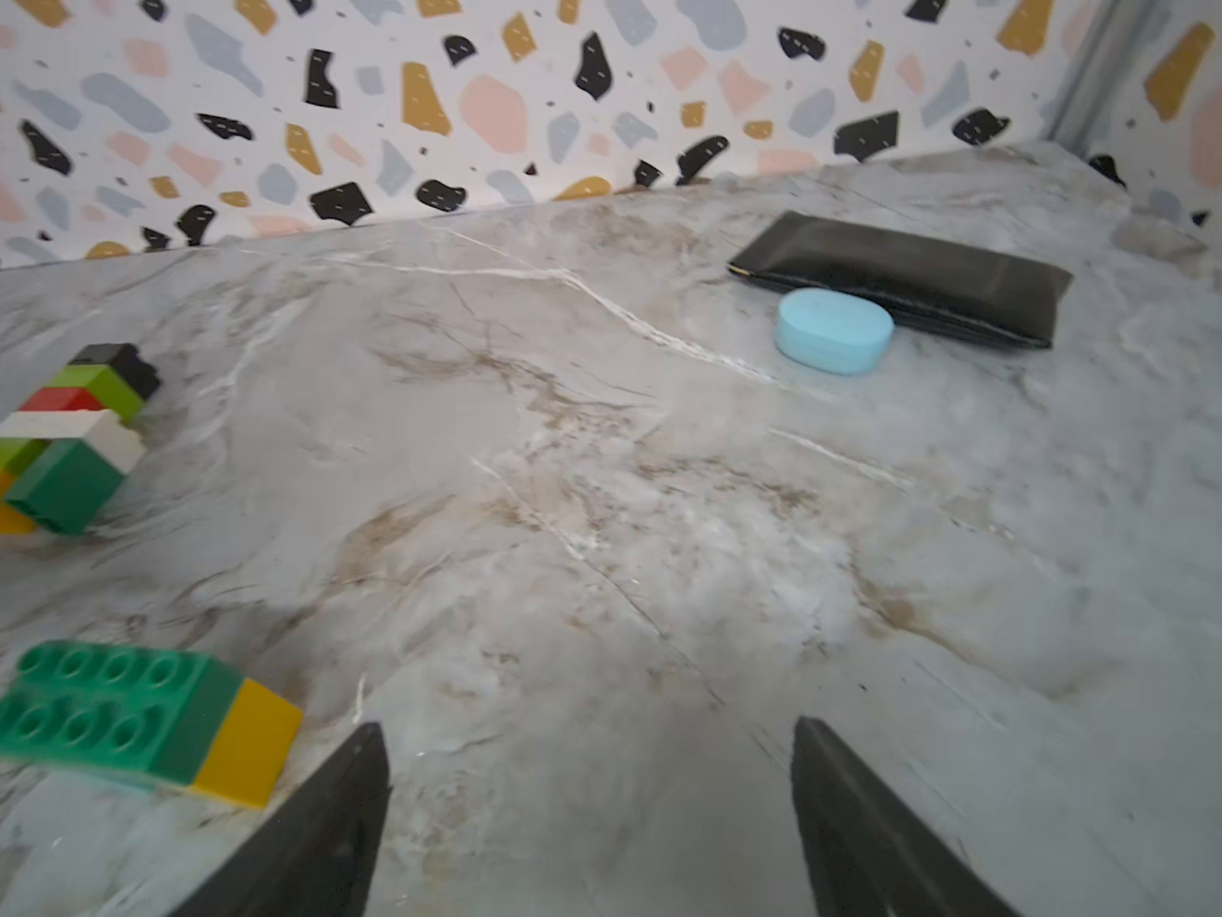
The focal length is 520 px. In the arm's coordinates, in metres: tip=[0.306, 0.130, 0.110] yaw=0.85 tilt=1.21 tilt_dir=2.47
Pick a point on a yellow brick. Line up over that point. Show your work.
Yellow brick: at (239, 772)
Spot straight below the gripper: (634, 843)
Error right in the image: about -0.132 m
Error up in the image: about 0.016 m
Image right, in the arm's axes = (cos(yaw), sin(yaw)) = (cos(0.85), sin(0.85)) = (0.660, 0.751)
Image up, in the arm's axes = (-sin(yaw), cos(yaw)) = (-0.751, 0.660)
Move = error right * image right + error up * image up = -0.132 * (0.660, 0.751) + 0.016 * (-0.751, 0.660) = (-0.099, -0.089) m
Target = tip + move = (0.306, 0.130) + (-0.099, -0.089) = (0.207, 0.041) m
Length of the move = sqrt((-0.099)^2 + (-0.089)^2) = 0.133 m
Lined up before moving (within 0.02 m)? 0.133 >= 0.02, so no
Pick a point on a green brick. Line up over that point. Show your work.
Green brick: at (111, 711)
Spot straight below the gripper: (634, 843)
Error right in the image: about -0.152 m
Error up in the image: about 0.023 m
Image right, in the arm's axes = (cos(yaw), sin(yaw)) = (cos(0.85), sin(0.85)) = (0.660, 0.751)
Image up, in the arm's axes = (-sin(yaw), cos(yaw)) = (-0.751, 0.660)
Move = error right * image right + error up * image up = -0.152 * (0.660, 0.751) + 0.023 * (-0.751, 0.660) = (-0.118, -0.099) m
Target = tip + move = (0.306, 0.130) + (-0.118, -0.099) = (0.188, 0.031) m
Length of the move = sqrt((-0.118)^2 + (-0.099)^2) = 0.154 m
Lined up before moving (within 0.02 m)? 0.154 >= 0.02, so no
